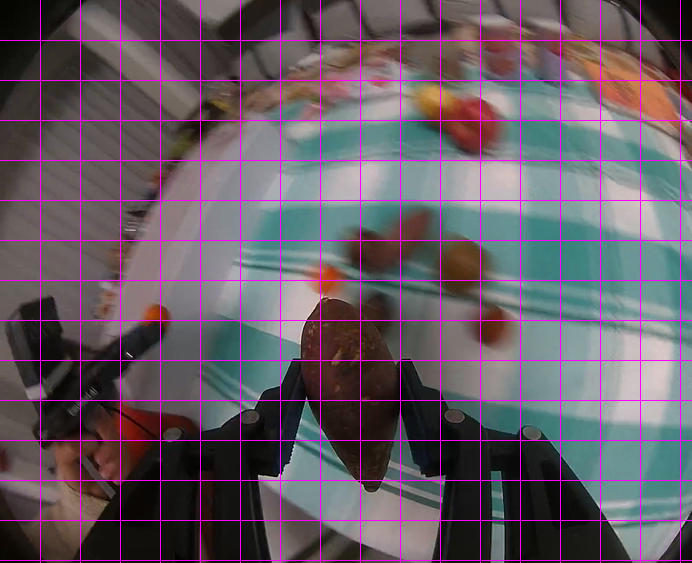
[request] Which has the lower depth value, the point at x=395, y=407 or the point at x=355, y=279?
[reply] the point at x=395, y=407
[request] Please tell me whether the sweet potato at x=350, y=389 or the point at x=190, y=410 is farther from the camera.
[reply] the point at x=190, y=410
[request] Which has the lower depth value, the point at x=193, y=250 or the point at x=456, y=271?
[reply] the point at x=456, y=271
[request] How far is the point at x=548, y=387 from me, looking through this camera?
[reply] 0.154 metres
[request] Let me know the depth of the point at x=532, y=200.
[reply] 0.206 metres
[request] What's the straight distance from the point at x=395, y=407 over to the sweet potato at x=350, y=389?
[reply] 0.021 metres
